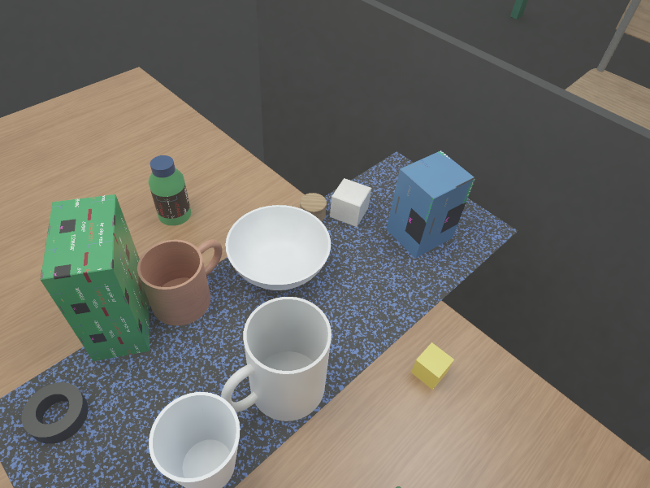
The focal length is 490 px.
The distance between the lens and the bottle seen at (169, 191) is 650 millimetres.
Measured from the camera, the farther of the spot at pixel (475, 315) and the bowl seen at (278, 246) is the spot at pixel (475, 315).
Of the spot at pixel (37, 341) and the spot at pixel (263, 389), the one with the larger depth is the spot at pixel (37, 341).
The depth of the spot at pixel (305, 228) exceeds that of the spot at pixel (329, 387) by 118 millimetres.
As the crow flies, the cup seen at (196, 441) to the spot at pixel (263, 389) is 94 millimetres.
The range from the camera to the block seen at (431, 365) is 544 millimetres.
Seen from the camera, the cup seen at (196, 441) lies at a depth of 499 millimetres.
